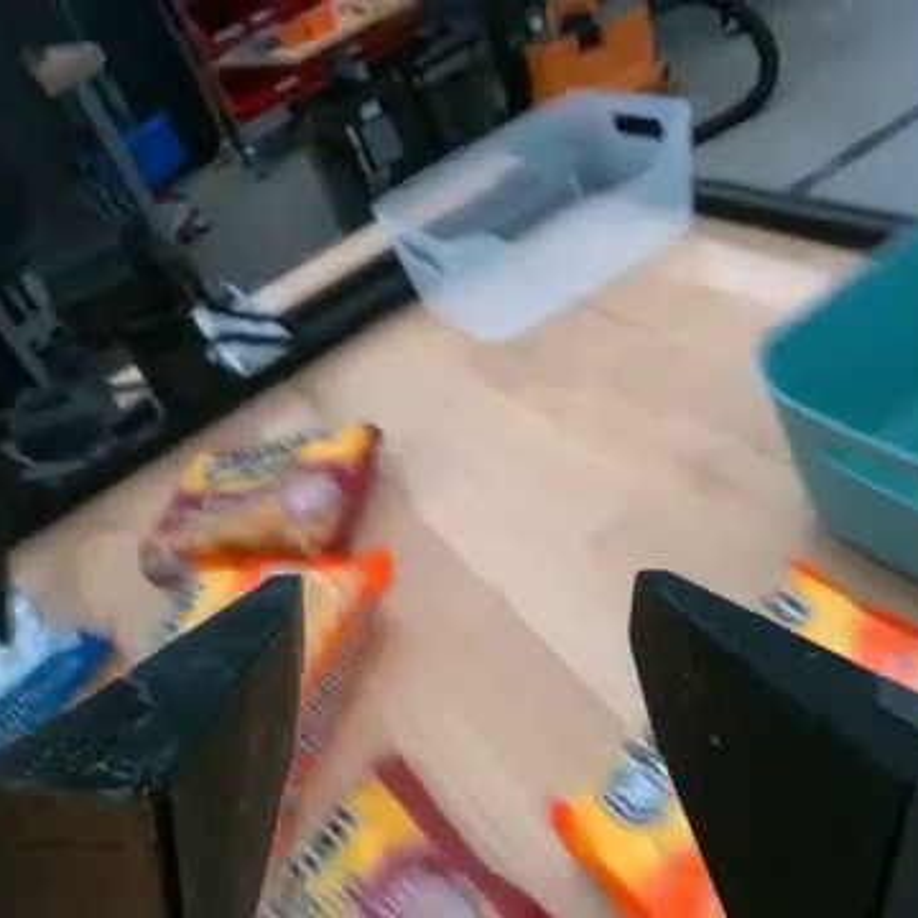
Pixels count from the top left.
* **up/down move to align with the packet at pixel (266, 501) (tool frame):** down 12.0cm
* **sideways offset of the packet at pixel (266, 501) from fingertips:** left 7.5cm
